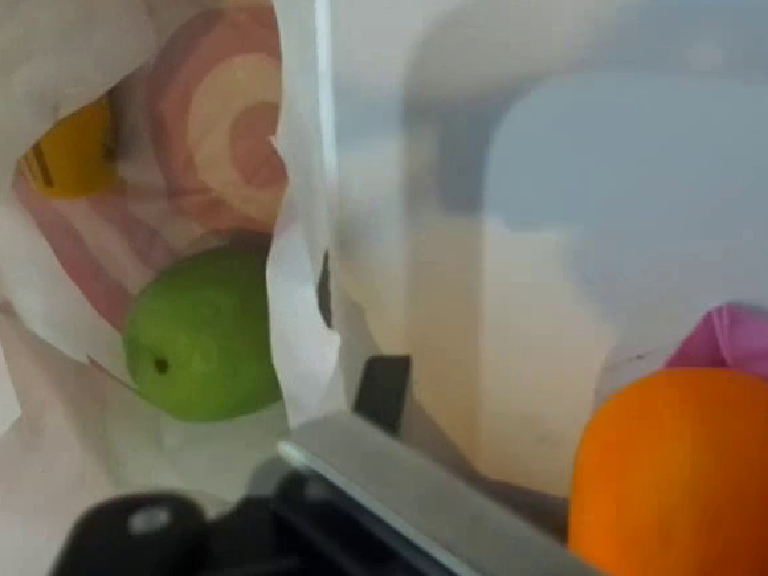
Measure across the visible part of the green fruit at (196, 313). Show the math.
Physical span: about 7.3 cm
Edge pixels: (192, 254), (206, 423)
Span in the image = sqrt((206 - 192)^2 + (423 - 254)^2) = 170 px
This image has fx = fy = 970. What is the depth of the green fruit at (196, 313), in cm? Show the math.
Depth = focal length * physical span / span in the image = 970 * 7.3 / 170 = 41.7 cm
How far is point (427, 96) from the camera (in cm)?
23.0
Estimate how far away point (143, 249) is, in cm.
46.0
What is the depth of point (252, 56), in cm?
40.2
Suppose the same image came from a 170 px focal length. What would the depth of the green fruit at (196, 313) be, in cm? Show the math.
Depth = focal length * physical span / span in the image = 170 * 7.3 / 170 = 7.3 cm
